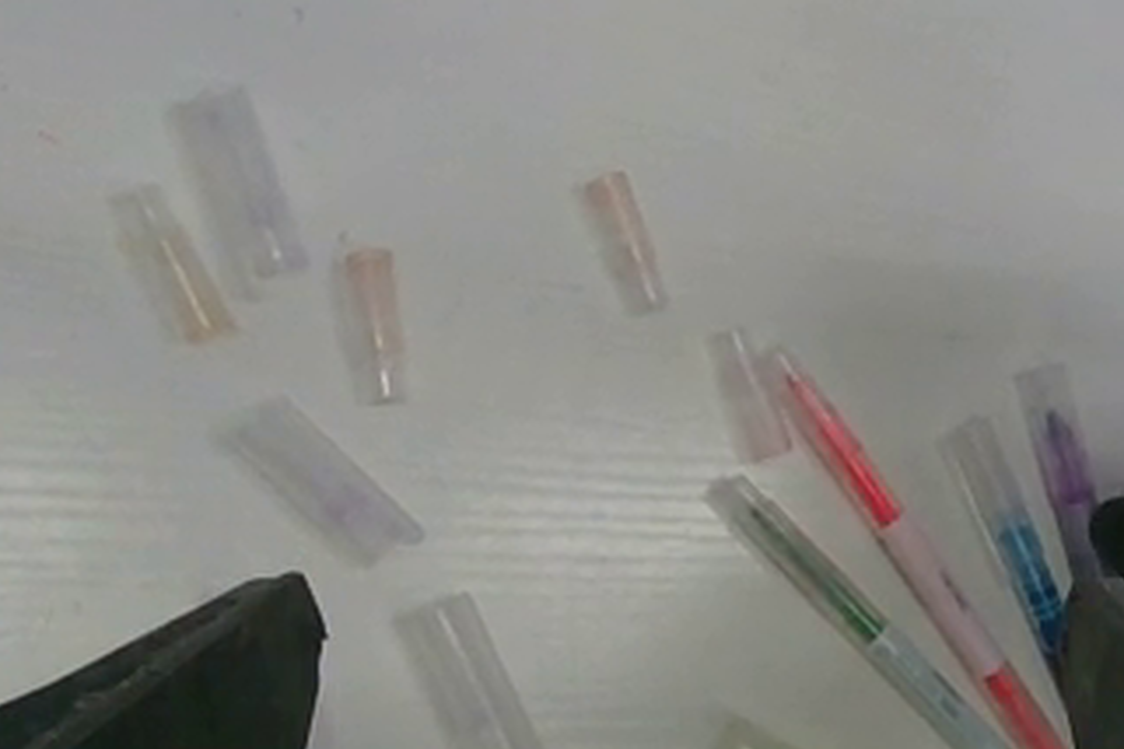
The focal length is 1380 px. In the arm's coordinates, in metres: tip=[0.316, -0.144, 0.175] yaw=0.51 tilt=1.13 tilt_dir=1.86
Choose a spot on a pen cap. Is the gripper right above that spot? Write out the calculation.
Pen cap: at (446, 638)
Going straight down, the gripper lands at: (394, 661)
Gap right in the picture ≈ 0.012 m
Gap up in the picture ≈ 0.005 m
Picture right, in the arm's axes = (cos(yaw), sin(yaw)) = (cos(0.51), sin(0.51)) = (0.873, 0.488)
Picture up, in the arm's axes = (-sin(yaw), cos(yaw)) = (-0.488, 0.873)
Move = gap right × picture right + gap up × picture up = 0.012 × (0.873, 0.488) + 0.005 × (-0.488, 0.873) = (0.008, 0.010) m
New position = tip + move = (0.316, -0.144) + (0.008, 0.010) = (0.324, -0.134) m
Distance to move = √(0.008² + 0.010²) = 0.013 m
Lined up (within 0.02 m)? 0.013 < 0.02, so yes
